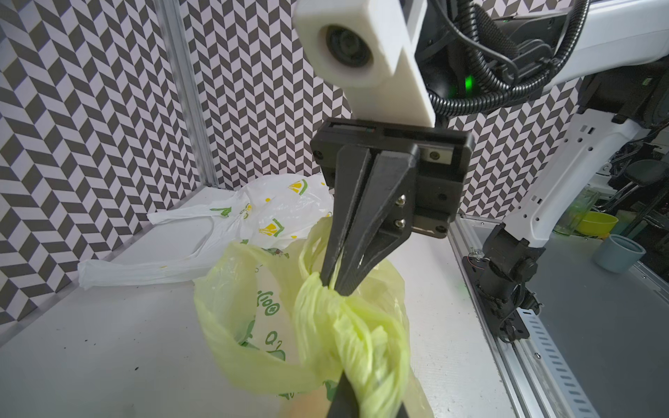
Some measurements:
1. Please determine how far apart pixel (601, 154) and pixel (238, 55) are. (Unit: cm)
Approx. 69.5 centimeters
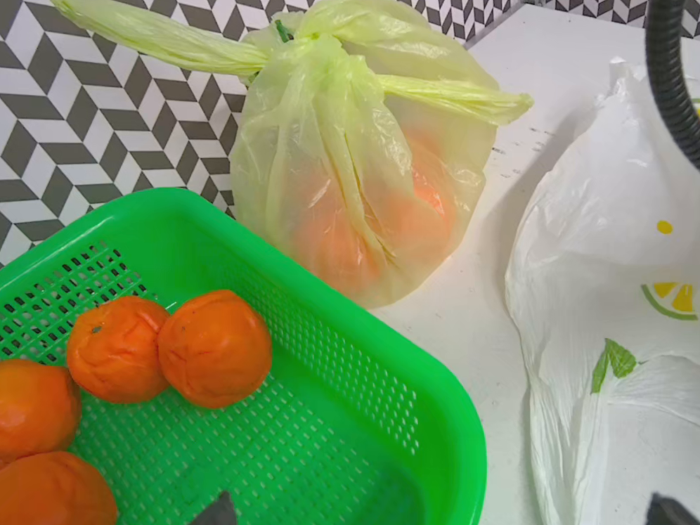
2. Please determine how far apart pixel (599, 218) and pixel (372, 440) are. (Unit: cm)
Approx. 27.1 centimeters
